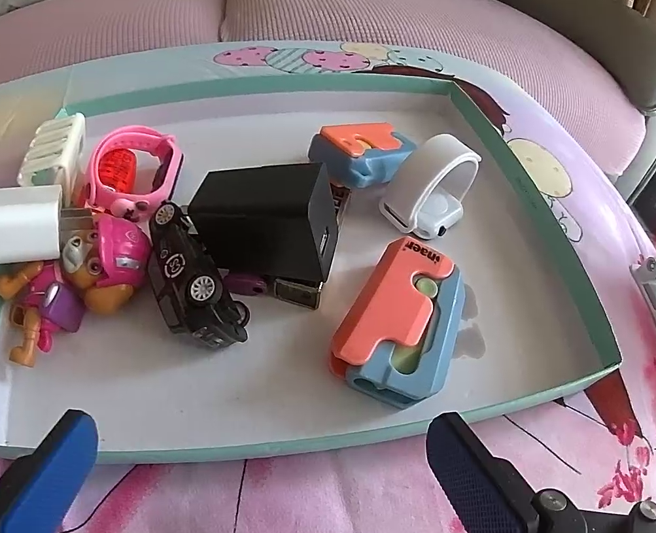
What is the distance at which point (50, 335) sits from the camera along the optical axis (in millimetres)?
146

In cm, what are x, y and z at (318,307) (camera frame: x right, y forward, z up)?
(-0.4, 17.9, -1.8)

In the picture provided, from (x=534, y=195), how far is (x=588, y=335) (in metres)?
0.085

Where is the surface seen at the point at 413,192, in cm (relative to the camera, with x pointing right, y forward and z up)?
(4.1, 18.8, 3.5)

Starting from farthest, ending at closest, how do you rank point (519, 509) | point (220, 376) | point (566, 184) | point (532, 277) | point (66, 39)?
1. point (66, 39)
2. point (566, 184)
3. point (532, 277)
4. point (220, 376)
5. point (519, 509)

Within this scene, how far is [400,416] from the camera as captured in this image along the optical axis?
0.155 m

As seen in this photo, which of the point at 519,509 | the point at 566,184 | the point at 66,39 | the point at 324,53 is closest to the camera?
the point at 519,509

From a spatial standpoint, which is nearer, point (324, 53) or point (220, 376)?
point (220, 376)

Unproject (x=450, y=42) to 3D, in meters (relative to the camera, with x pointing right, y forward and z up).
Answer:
(0.178, 0.474, 0.304)

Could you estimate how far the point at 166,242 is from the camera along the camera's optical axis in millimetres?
156

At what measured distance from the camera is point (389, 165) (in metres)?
0.205

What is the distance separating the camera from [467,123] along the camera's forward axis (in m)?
0.269

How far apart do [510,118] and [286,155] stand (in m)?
0.210

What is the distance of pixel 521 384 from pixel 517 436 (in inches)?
0.99

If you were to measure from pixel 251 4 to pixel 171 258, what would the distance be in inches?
21.42

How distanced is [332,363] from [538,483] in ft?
0.353

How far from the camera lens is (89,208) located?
0.528ft

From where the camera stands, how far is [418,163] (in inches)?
7.35

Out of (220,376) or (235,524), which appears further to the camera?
(220,376)

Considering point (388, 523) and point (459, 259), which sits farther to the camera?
point (459, 259)

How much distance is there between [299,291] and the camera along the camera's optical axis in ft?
0.565

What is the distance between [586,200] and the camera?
25.6 centimetres

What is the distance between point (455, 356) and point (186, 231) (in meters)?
0.129
